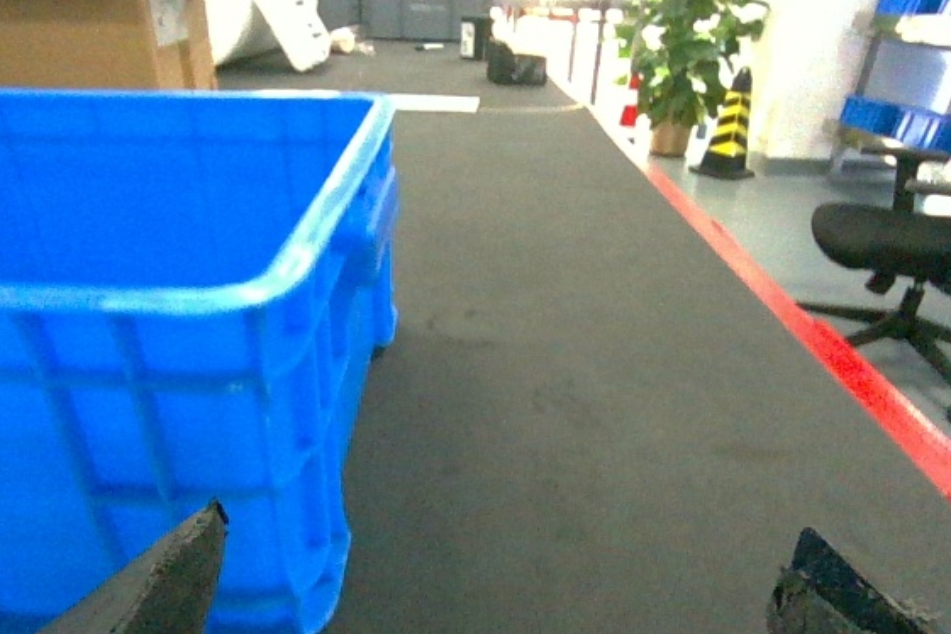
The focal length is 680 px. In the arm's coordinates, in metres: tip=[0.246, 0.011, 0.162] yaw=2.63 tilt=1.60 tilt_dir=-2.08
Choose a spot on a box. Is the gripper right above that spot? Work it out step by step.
Box: pixel (111, 395)
Going straight down, the gripper lands: below the image
Offset right in the image ≈ -0.114 m
Offset up in the image ≈ 0.111 m
Image right, in the arm's axes = (cos(yaw), sin(yaw)) = (cos(2.63), sin(2.63)) = (-0.872, 0.490)
Image up, in the arm's axes = (-sin(yaw), cos(yaw)) = (-0.490, -0.872)
Move = offset right · image right + offset up · image up = -0.114 · (-0.872, 0.490) + 0.111 · (-0.490, -0.872) = (0.045, -0.153) m
Goal = tip + move = (0.246, 0.011) + (0.045, -0.153) = (0.291, -0.142) m
Length of the move = √(0.045² + (-0.153)²) = 0.159 m
Lined up (within 0.02 m)? 0.159 ≥ 0.02, so no
